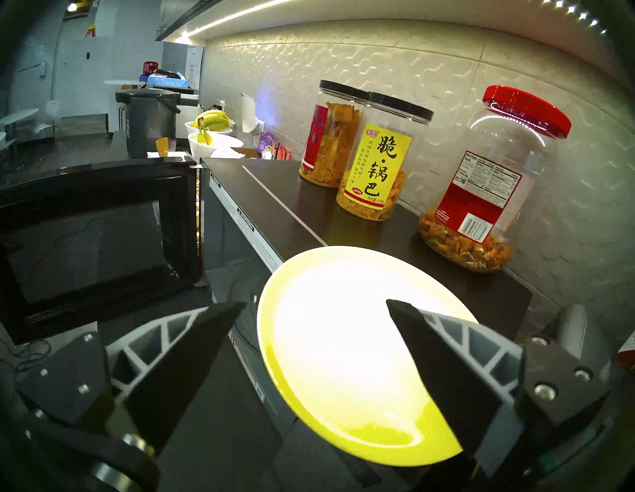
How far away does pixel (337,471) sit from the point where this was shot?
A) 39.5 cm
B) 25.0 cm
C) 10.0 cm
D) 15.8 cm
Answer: D)
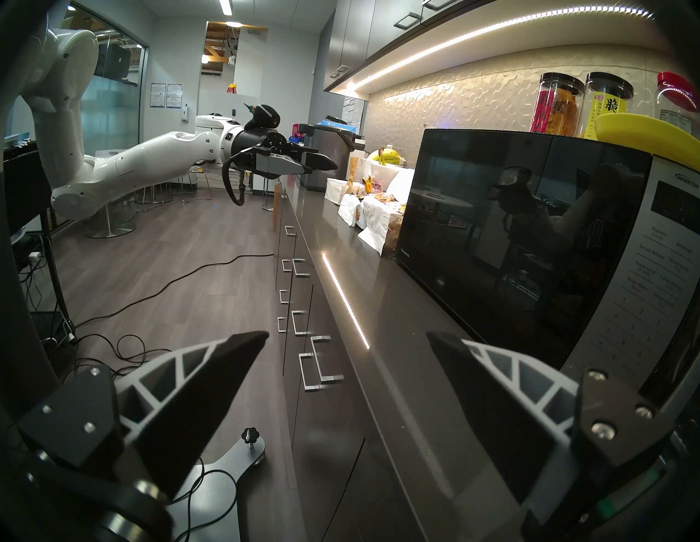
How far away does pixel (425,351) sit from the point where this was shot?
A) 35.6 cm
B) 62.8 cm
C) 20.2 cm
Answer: A)
